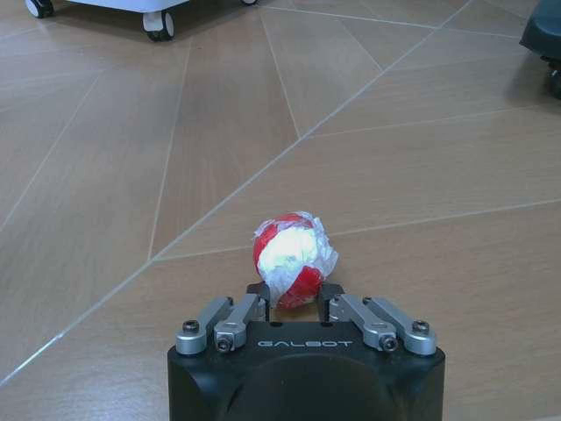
40 cm — is the red-and-white wrapper at pixel [294, 254] closer than that to the camera?
yes

60 cm — is pixel [191, 238] closer than that to the camera?
yes

75 cm — is pixel [483, 126] closer than that to the camera?
yes

100 cm — is pixel [116, 92] closer than that to the camera?
yes

10 cm — is pixel [419, 239] closer than that to the camera?
no

